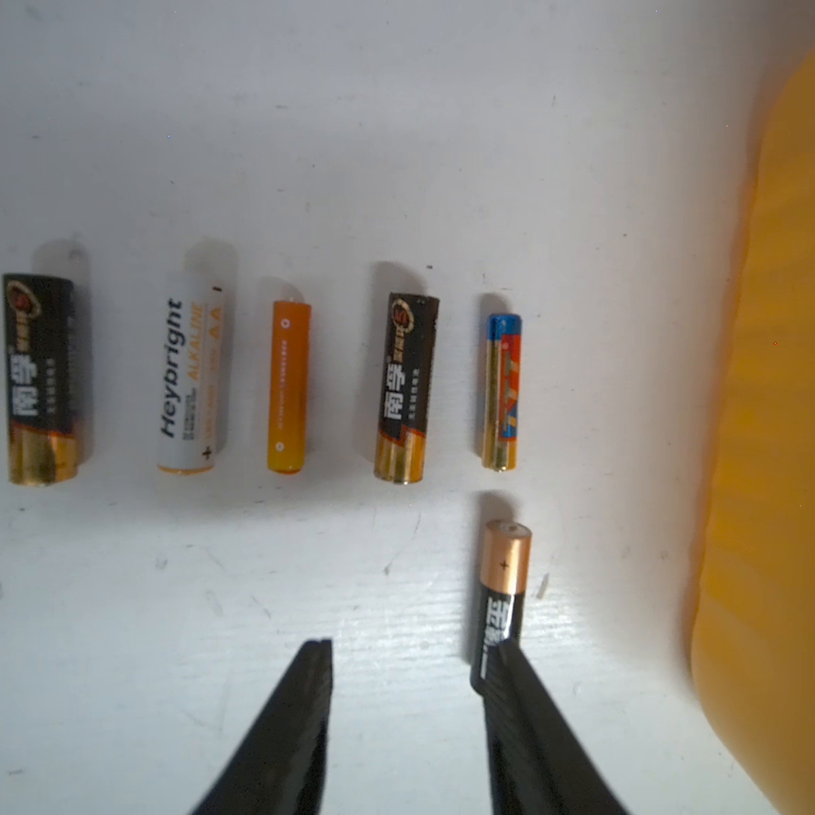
the copper-topped battery at (x=504, y=578) left/right of gripper - right
camera depth of the copper-topped battery at (x=504, y=578) - 5 inches
